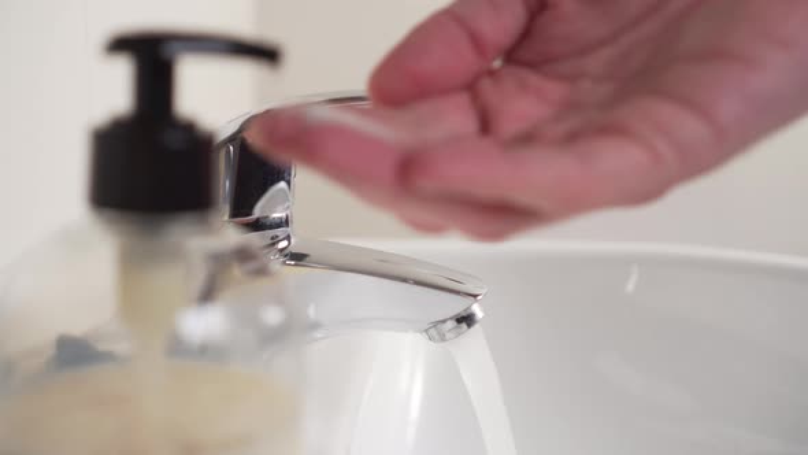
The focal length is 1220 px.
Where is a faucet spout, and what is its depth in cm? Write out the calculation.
Location: (334, 262)
Endpoints: (217, 147), (452, 339)
Size in the image = sqrt((452 - 217)^2 + (339 - 147)^2) = 303 px
True size ≈ 13.4 cm
Depth = focal length * true size / size in the image = 1220 * 13.4 / 303 = 54.0 cm
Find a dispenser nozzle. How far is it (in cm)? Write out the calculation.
Location: (156, 134)
Endpoints: (134, 211), (192, 34)
Size in the image = sqrt((192 - 134)^2 + (211 - 34)^2) = 186 px
True size ≈ 4.8 cm
Depth = focal length * true size / size in the image = 1220 * 4.8 / 186 = 31.5 cm
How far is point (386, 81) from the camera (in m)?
0.466
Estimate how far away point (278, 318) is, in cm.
35.0
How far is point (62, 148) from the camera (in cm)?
51.3
